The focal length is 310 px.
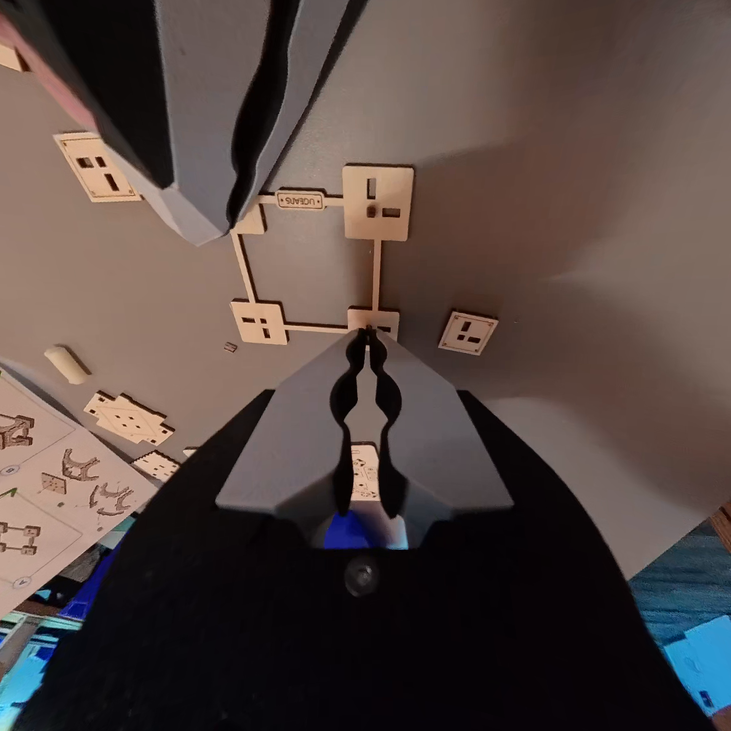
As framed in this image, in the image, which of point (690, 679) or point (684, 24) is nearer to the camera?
point (684, 24)

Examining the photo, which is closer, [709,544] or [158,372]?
[158,372]

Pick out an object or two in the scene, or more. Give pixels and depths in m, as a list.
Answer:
- grey table (554, 178): 0.107 m

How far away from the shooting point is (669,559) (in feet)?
6.928

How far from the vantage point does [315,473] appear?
0.071 meters

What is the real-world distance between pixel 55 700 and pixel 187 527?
0.024 m

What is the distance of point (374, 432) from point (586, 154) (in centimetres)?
17.9

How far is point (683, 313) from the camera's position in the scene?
0.135 metres

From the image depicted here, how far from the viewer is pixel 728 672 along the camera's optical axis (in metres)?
2.810

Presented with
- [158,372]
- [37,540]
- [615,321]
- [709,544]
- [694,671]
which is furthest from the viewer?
[694,671]

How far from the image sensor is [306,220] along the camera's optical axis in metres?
0.125

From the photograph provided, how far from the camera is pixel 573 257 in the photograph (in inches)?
4.89

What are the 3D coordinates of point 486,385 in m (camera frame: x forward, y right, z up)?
(0.177, 0.070, -0.012)

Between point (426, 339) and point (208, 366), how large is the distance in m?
0.133

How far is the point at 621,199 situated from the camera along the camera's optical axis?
0.357 feet

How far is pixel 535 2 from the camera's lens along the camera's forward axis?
3.19 inches

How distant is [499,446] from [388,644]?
5.0 centimetres

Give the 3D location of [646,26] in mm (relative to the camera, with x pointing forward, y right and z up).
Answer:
(82, 75, 91)
